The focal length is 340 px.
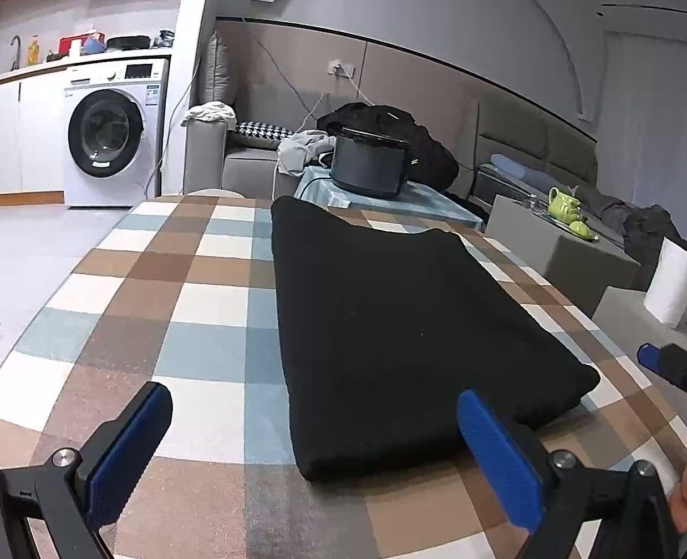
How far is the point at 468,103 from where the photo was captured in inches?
100.22

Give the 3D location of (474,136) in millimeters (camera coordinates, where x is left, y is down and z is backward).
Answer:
(-1145, -1218, -2632)

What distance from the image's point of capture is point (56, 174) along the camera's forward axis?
164.6 cm

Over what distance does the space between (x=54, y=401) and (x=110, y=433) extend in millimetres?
170

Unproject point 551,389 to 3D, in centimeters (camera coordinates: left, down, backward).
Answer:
(-18.0, 9.1, -24.3)

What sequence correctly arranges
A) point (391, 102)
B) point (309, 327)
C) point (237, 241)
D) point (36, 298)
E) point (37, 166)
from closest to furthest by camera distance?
point (309, 327) < point (237, 241) < point (36, 298) < point (37, 166) < point (391, 102)

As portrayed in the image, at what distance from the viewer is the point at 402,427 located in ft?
0.650

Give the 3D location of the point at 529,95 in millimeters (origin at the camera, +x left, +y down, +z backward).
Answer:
(-1836, -1756, -2614)

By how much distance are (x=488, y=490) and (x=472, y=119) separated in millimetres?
3028

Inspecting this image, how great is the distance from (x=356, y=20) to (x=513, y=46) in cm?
152.8

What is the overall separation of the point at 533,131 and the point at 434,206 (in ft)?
7.539

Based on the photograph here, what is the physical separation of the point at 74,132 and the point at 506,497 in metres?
2.447

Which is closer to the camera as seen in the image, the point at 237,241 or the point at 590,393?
the point at 590,393

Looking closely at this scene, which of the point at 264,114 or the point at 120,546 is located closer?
the point at 120,546

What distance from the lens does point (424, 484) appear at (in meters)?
0.186

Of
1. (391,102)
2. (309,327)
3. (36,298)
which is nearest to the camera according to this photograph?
(309,327)

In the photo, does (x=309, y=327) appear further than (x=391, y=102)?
No

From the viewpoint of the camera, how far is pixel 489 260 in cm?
60.0

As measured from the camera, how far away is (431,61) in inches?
92.14

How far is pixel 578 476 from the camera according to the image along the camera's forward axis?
0.058 meters

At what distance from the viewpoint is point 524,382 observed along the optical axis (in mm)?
252

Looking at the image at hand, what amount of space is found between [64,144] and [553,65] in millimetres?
4294

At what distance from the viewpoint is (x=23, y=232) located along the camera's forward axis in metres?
1.403
